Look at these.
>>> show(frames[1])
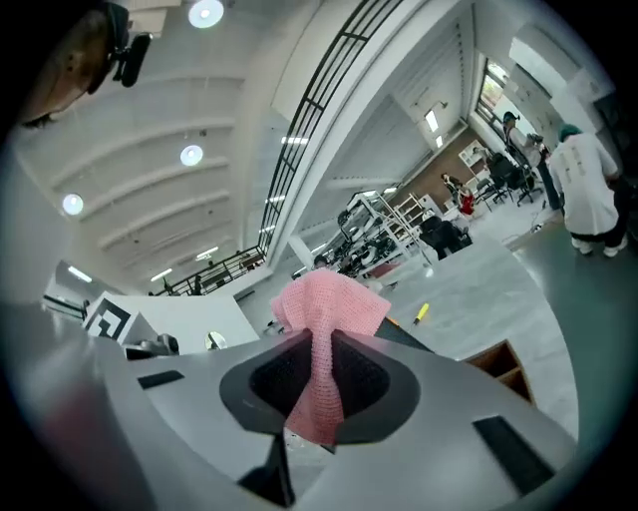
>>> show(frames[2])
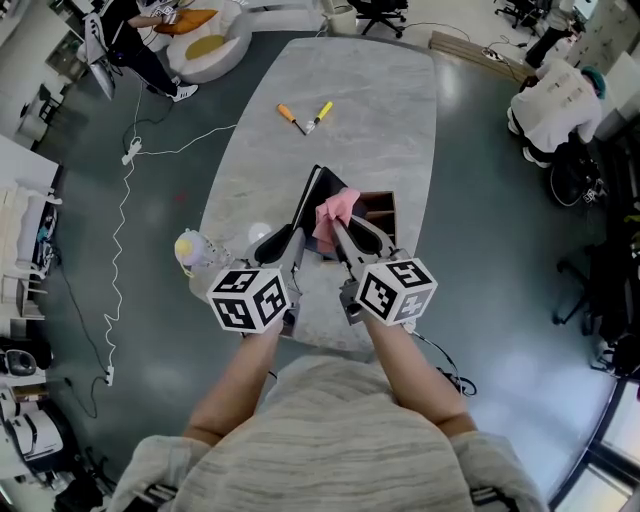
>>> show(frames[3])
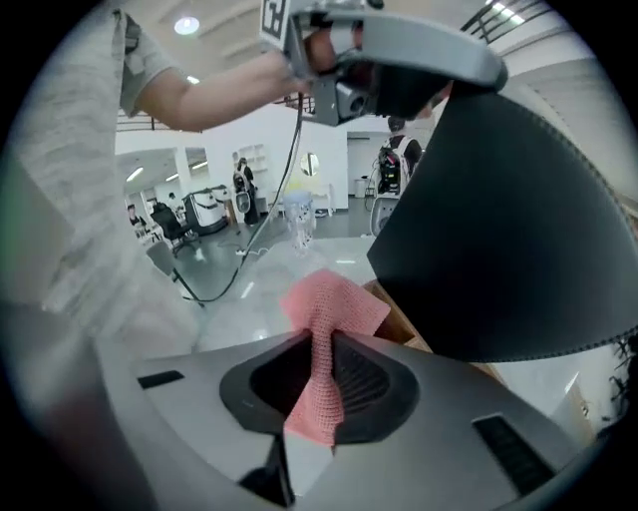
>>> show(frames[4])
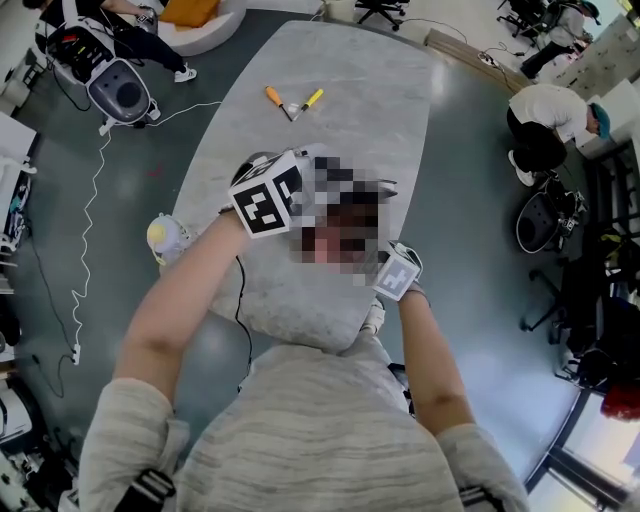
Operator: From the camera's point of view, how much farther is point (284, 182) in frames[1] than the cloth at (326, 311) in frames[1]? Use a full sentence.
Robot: Behind the cloth at (326, 311) in frames[1], at a greater camera distance, sits point (284, 182) in frames[1], by 10.6 ft.
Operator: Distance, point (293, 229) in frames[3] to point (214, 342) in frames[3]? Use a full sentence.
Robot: The distance from point (293, 229) in frames[3] to point (214, 342) in frames[3] is 1.1 ft.
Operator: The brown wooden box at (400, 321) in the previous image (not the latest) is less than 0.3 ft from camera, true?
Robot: no
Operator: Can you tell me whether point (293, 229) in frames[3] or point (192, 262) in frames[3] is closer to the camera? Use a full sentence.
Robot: Between point (293, 229) in frames[3] and point (192, 262) in frames[3], the lens is nearest to point (293, 229) in frames[3].
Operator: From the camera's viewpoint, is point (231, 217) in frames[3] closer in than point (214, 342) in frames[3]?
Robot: no
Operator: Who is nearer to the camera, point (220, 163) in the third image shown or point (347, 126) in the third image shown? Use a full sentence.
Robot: For point (220, 163) in the third image shown versus point (347, 126) in the third image shown, closer to the camera is point (220, 163) in the third image shown.
